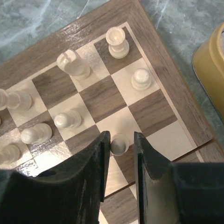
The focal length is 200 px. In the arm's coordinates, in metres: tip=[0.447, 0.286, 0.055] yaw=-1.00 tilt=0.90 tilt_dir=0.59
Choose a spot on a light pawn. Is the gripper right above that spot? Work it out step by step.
Light pawn: at (119, 143)
Where the gripper would land: (122, 136)
Error right in the image ≈ -0.001 m
Error up in the image ≈ -0.005 m
Image right, in the arm's axes = (cos(yaw), sin(yaw)) = (cos(-1.00), sin(-1.00)) = (0.540, -0.841)
Image up, in the arm's axes = (-sin(yaw), cos(yaw)) = (0.841, 0.540)
Move = error right · image right + error up · image up = -0.001 · (0.540, -0.841) + (-0.005) · (0.841, 0.540) = (-0.005, -0.002) m
Goal = tip + move = (0.447, 0.286) + (-0.005, -0.002) = (0.442, 0.284) m
Distance to move = √((-0.005)² + (-0.002)²) = 0.005 m
Lined up (within 0.02 m)? 0.005 < 0.02, so yes
